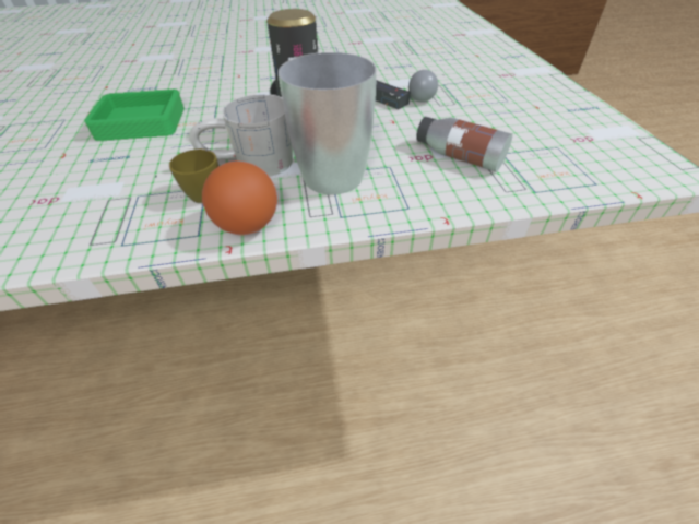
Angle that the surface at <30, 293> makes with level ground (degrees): 90
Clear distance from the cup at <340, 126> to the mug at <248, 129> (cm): 0.9
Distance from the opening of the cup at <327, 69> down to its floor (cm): 11.1
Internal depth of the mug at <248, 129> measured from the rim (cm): 5.9
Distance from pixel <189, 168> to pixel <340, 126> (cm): 17.5
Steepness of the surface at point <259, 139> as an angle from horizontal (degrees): 88
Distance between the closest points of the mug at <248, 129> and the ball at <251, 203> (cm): 4.8
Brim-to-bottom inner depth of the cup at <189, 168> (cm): 3.9
